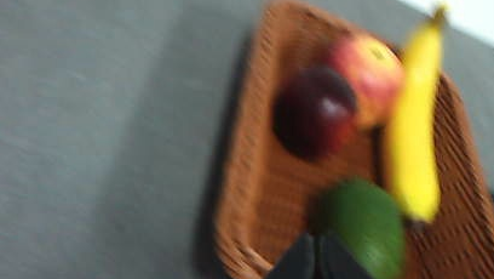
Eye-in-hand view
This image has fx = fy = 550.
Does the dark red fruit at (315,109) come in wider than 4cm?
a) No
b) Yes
b
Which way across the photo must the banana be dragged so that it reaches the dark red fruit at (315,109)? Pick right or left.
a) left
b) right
a
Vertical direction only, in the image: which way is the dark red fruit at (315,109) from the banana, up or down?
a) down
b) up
b
